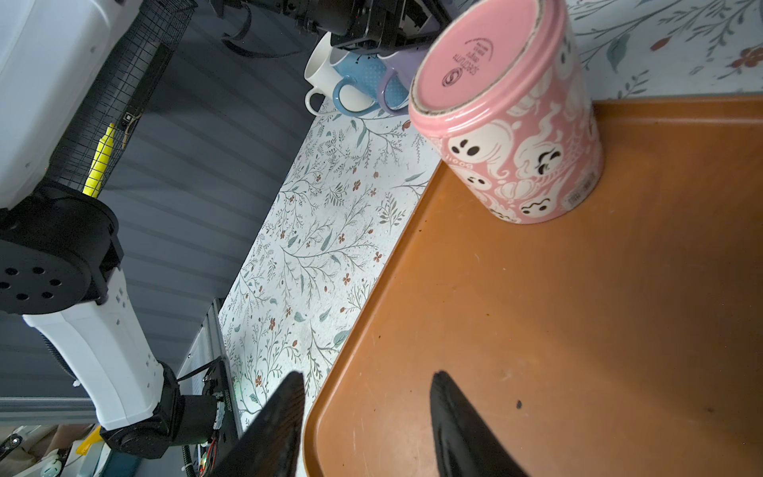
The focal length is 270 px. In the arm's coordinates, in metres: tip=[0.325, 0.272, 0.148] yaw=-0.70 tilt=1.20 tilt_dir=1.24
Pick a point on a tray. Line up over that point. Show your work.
Tray: at (592, 315)
Going straight down, the gripper lands at: (502, 400)
Gap right in the image ≈ 0.065 m
Gap up in the image ≈ 0.039 m
Image right, in the arm's axes = (cos(yaw), sin(yaw)) = (cos(-0.70), sin(-0.70)) = (0.765, -0.644)
Image up, in the arm's axes = (-sin(yaw), cos(yaw)) = (0.644, 0.765)
Move = gap right × image right + gap up × image up = 0.065 × (0.765, -0.644) + 0.039 × (0.644, 0.765) = (0.075, -0.012) m
New position = tip + move = (0.325, 0.272) + (0.075, -0.012) = (0.400, 0.260) m
Distance to move = √(0.075² + (-0.012)²) = 0.076 m
Already lined up (within 0.02 m)? 0.076 ≥ 0.02, so no
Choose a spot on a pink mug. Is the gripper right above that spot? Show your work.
Pink mug: at (499, 106)
Going straight down, the gripper lands at: (502, 400)
Gap right in the image ≈ 0.070 m
Gap up in the image ≈ 0.103 m
Image right, in the arm's axes = (cos(yaw), sin(yaw)) = (cos(-0.70), sin(-0.70)) = (0.765, -0.644)
Image up, in the arm's axes = (-sin(yaw), cos(yaw)) = (0.644, 0.765)
Move = gap right × image right + gap up × image up = 0.070 × (0.765, -0.644) + 0.103 × (0.644, 0.765) = (0.120, 0.034) m
New position = tip + move = (0.325, 0.272) + (0.120, 0.034) = (0.445, 0.306) m
Distance to move = √(0.120² + 0.034²) = 0.125 m
Lined up (within 0.02 m)? 0.125 ≥ 0.02, so no
